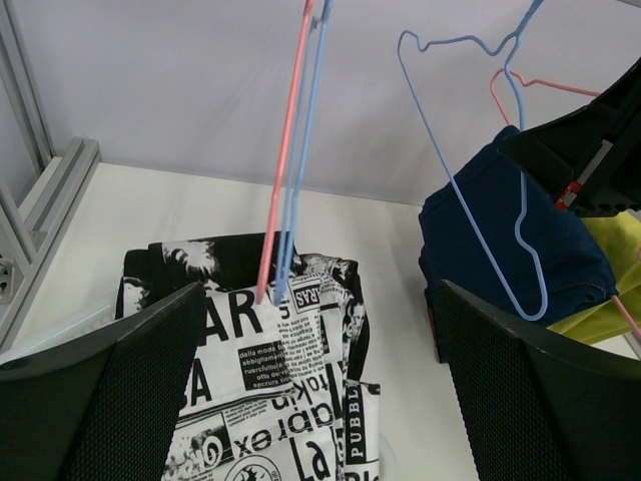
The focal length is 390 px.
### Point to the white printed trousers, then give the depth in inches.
column 271, row 401, 13.9 inches

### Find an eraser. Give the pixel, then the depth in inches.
No eraser in view, so I can't say.

